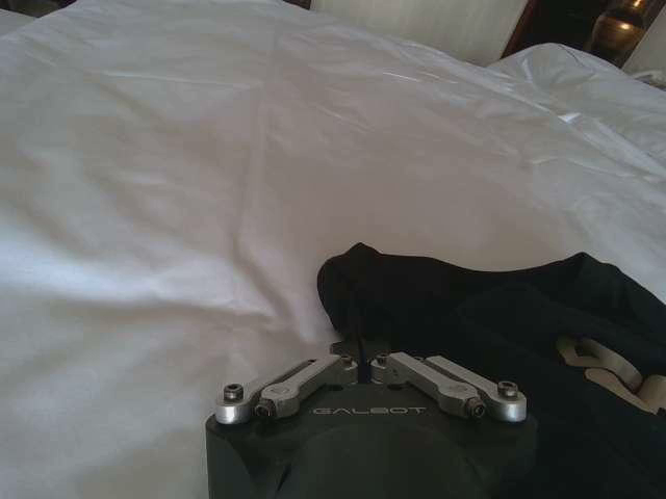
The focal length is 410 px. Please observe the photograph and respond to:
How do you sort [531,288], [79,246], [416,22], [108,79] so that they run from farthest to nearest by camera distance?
1. [416,22]
2. [108,79]
3. [531,288]
4. [79,246]

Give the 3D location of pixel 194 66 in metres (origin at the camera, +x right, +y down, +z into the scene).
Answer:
(-0.169, -0.227, 0.489)

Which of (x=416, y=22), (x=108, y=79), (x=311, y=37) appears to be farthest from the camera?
(x=416, y=22)

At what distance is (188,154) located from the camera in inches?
12.75

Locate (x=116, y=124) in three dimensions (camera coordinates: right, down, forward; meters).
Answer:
(-0.181, -0.108, 0.336)

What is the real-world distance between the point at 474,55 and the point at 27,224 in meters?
3.49

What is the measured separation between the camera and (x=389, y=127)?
0.52 metres

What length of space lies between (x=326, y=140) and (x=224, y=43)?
0.962 ft

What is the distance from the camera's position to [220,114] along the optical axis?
39.9cm

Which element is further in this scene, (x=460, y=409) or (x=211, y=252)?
(x=211, y=252)

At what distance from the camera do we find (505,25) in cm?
300.4

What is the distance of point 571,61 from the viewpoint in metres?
1.14

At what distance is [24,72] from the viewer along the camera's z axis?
1.235ft

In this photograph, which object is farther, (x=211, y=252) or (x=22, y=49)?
(x=22, y=49)

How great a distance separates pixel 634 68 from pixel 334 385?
2.59 m

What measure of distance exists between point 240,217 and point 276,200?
0.04 meters

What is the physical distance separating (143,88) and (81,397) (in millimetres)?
348

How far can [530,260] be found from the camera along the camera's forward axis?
356 mm

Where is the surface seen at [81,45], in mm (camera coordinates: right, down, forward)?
(-297, -246, 476)

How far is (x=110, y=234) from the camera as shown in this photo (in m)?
0.23

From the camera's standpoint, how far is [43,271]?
0.20 m

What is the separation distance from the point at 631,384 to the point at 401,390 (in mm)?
149
